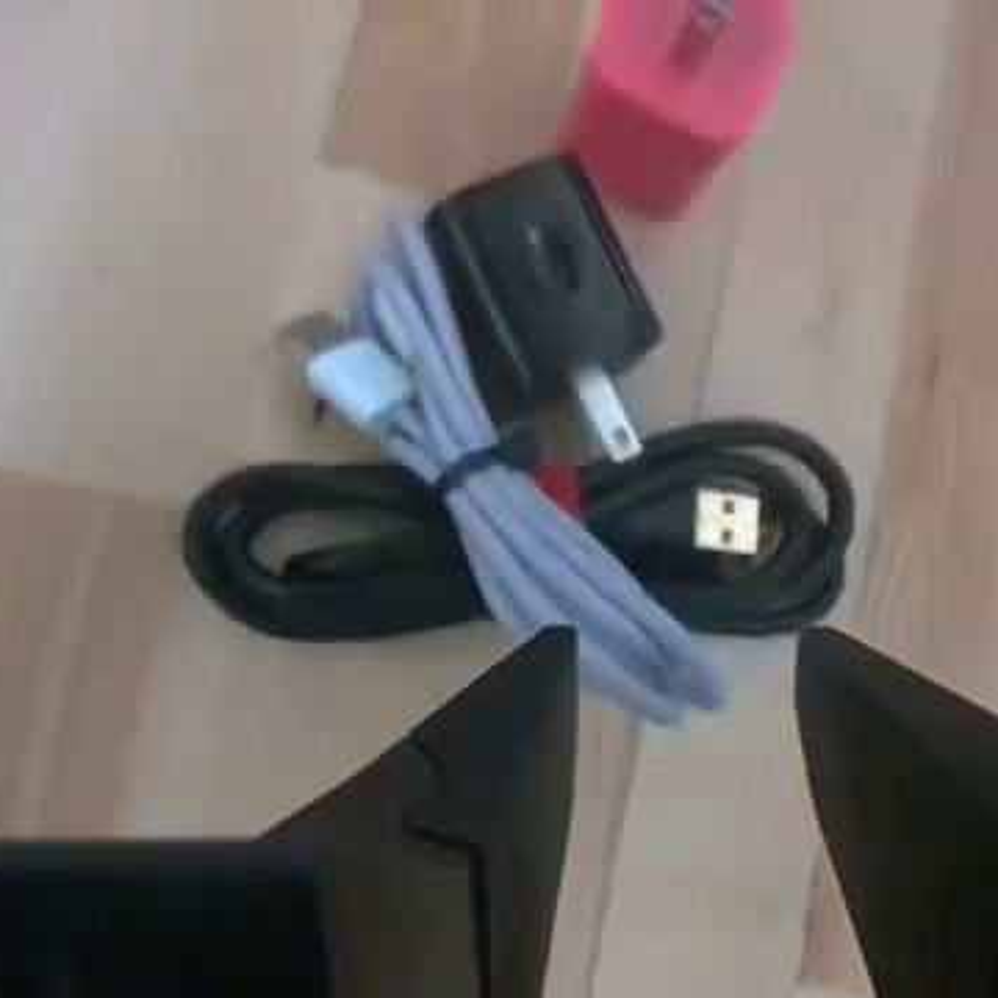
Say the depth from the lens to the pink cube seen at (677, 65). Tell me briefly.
Looks like 16.0cm.

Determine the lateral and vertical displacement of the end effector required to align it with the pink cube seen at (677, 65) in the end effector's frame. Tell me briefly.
Move the gripper 0.2cm right and 7.4cm up.

